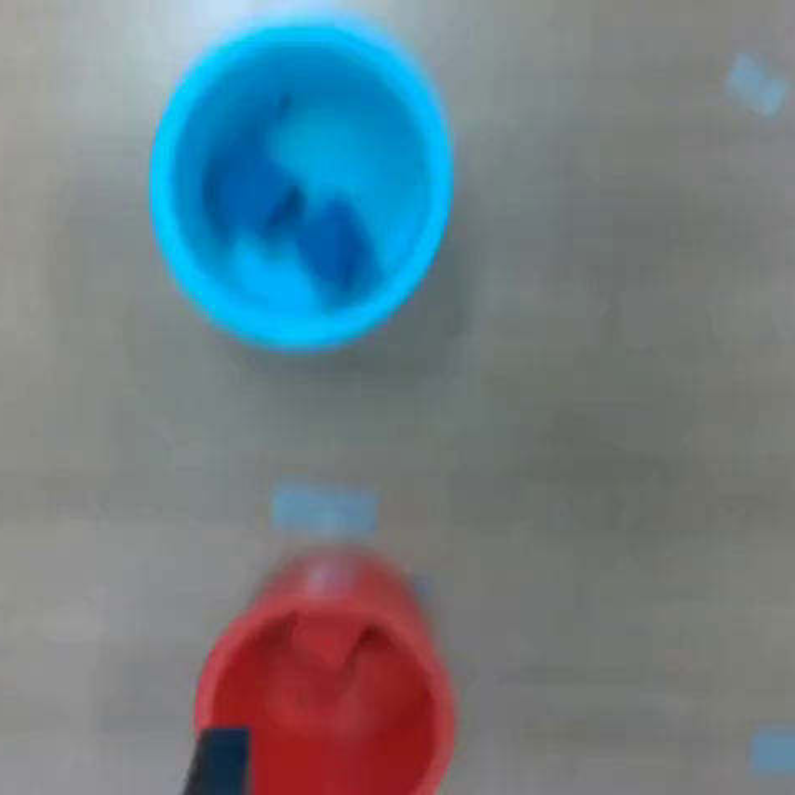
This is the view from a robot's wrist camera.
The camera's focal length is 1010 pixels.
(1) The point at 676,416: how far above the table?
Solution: 0.0 centimeters
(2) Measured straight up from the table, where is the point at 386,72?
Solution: 7.4 centimeters
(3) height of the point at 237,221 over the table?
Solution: 1.8 centimeters
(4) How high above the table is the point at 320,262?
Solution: 2.2 centimeters
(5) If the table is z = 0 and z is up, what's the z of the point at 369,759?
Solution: 3.4 centimeters
